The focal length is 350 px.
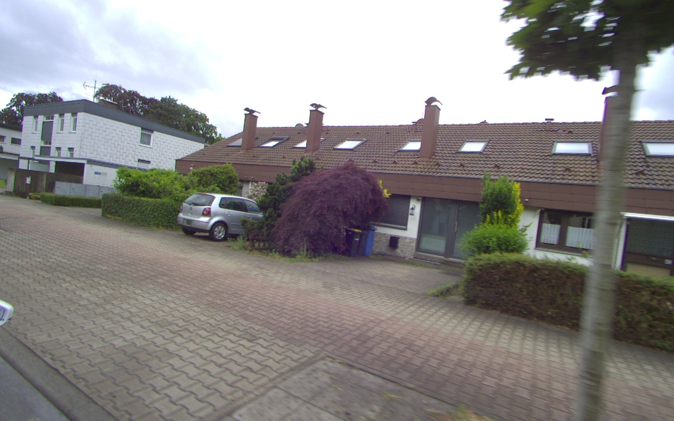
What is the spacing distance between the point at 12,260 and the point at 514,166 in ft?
44.2

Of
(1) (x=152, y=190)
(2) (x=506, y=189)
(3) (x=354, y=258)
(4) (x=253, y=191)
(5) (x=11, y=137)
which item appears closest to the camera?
(2) (x=506, y=189)

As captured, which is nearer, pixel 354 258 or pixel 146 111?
pixel 354 258

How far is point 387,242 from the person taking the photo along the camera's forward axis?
13532mm

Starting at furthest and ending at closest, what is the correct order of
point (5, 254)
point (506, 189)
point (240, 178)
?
point (240, 178)
point (506, 189)
point (5, 254)

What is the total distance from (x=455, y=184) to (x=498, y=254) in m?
5.99

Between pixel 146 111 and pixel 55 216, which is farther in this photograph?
pixel 146 111

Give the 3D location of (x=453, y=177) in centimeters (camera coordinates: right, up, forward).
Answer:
(398, 142, 1199)

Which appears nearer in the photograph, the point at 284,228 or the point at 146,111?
the point at 284,228

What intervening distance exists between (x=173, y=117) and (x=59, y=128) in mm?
31787

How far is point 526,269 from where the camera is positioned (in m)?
5.97

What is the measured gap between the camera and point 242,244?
9983 mm

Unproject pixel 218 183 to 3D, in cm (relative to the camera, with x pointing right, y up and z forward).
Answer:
(-551, 160, 1595)

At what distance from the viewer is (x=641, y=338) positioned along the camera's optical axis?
5059mm

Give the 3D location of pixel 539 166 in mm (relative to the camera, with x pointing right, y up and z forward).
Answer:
(6836, 1752, 11799)

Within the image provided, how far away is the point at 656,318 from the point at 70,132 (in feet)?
120

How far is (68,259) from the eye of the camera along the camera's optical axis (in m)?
6.35

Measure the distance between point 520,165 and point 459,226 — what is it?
290 centimetres

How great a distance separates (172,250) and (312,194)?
387cm

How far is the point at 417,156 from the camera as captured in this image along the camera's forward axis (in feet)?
48.0

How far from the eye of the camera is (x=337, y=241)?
10.9 m

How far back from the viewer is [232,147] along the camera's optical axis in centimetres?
2118

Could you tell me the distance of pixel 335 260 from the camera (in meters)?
10.2
